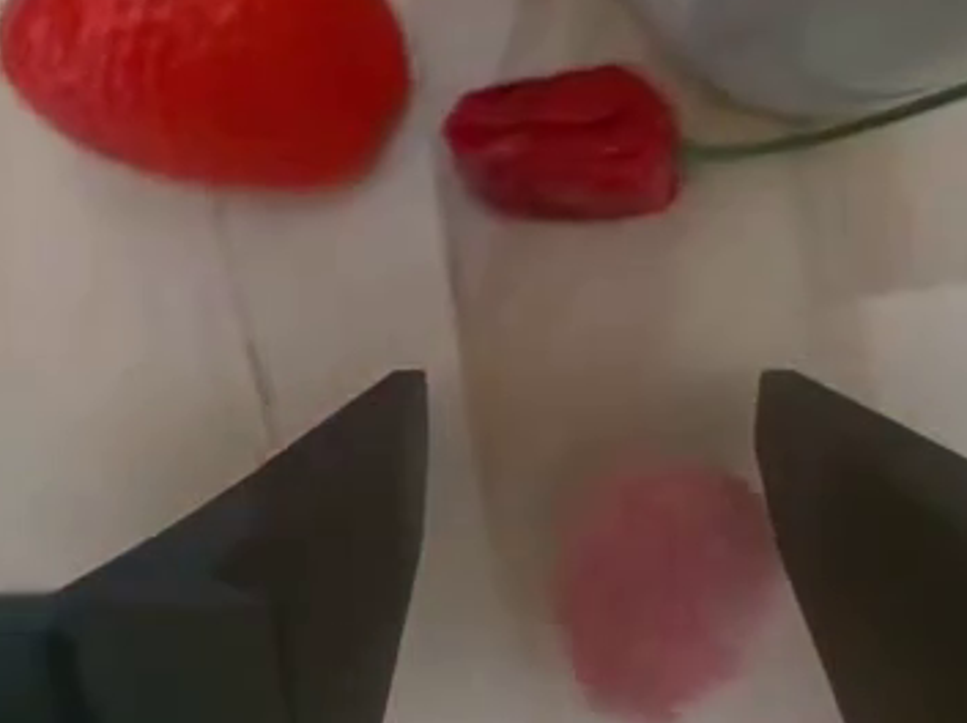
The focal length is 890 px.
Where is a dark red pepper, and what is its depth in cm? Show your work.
Position in the image: (562, 141)
Edge pixels: (447, 142), (677, 142)
Apparent size = 677 - 447 = 230 px
Real size ~ 2.8 cm
Distance from the camera = focal length * real size / apparent size = 890 * 2.8 / 230 = 10.8 cm
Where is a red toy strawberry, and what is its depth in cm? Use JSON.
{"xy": [204, 47], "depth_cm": 8.7}
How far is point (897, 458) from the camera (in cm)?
7.9
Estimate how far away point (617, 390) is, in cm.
11.6
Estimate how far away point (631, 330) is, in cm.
11.6
